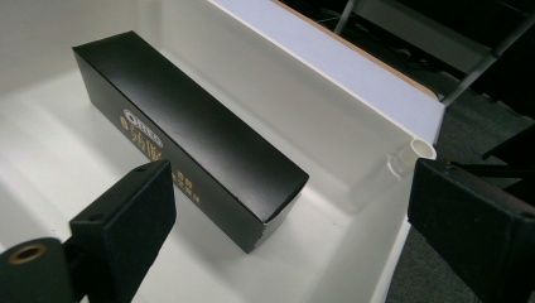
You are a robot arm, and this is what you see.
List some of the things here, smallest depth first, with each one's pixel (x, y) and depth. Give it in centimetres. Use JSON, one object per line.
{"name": "black Oreo box", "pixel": [235, 176], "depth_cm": 16.4}
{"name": "white plastic bin", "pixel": [342, 121], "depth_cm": 22.1}

